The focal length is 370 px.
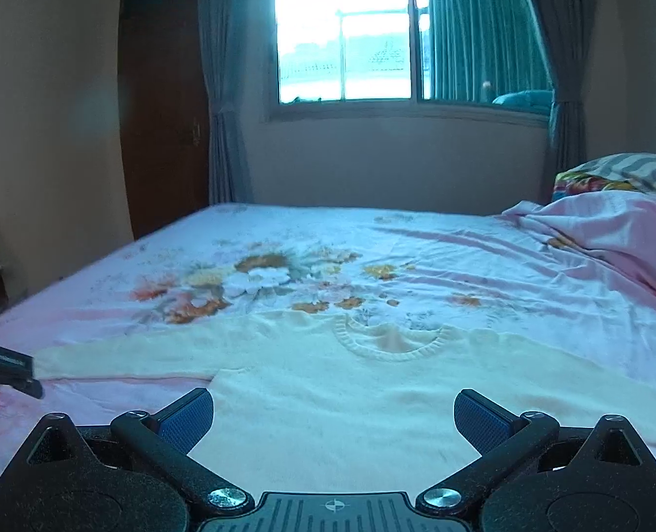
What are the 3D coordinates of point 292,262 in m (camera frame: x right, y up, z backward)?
(-0.079, 0.007, -0.811)

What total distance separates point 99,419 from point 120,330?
0.238 meters

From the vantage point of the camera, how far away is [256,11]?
1.847 meters

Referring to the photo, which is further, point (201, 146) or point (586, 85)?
point (201, 146)

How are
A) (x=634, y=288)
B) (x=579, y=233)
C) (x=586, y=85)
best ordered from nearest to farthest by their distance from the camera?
(x=634, y=288)
(x=579, y=233)
(x=586, y=85)

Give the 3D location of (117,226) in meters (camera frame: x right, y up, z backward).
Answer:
(-1.633, 0.339, -2.511)

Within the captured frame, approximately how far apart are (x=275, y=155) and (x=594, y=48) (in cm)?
197.6

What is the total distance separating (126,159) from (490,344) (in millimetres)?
2802

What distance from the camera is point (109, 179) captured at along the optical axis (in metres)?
2.397

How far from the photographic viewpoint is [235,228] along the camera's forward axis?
113.7 centimetres

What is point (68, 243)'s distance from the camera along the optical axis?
6.896 ft

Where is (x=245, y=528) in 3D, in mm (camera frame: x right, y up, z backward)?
(-13, -40, -45)

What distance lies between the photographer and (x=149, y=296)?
67.4cm

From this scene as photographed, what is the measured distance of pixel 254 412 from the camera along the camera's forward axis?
36.5 centimetres

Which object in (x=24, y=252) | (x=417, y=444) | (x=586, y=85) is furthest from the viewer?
(x=24, y=252)

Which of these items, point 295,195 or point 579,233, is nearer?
point 579,233

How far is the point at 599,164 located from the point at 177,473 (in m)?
1.294

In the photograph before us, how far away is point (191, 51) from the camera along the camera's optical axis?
197.9 cm

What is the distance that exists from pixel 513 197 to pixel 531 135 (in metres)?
0.362

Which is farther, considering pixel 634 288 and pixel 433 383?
pixel 634 288

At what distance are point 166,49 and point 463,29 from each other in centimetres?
189.4

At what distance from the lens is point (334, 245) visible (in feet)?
3.014

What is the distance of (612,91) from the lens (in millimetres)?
1374
